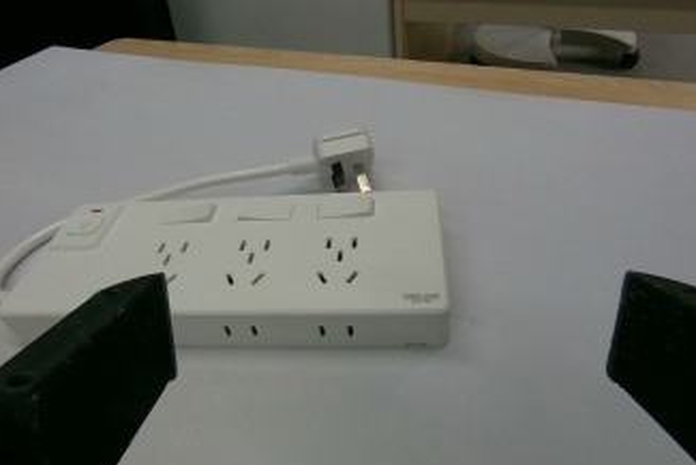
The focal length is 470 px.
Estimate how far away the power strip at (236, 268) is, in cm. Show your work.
Real size ≈ 21.0 cm
Edges: (28, 268), (444, 268)
Apparent size = 444 - 28 = 416 px
Depth = focal length * real size / apparent size = 470 * 21.0 / 416 = 23.7 cm
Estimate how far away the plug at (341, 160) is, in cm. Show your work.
Real size ≈ 3.6 cm
Edges: (315, 160), (371, 160)
Apparent size = 371 - 315 = 56 px
Depth = focal length * real size / apparent size = 470 * 3.6 / 56 = 30.2 cm
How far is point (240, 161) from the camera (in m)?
0.341
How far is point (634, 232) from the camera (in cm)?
24.6
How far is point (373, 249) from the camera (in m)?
0.223
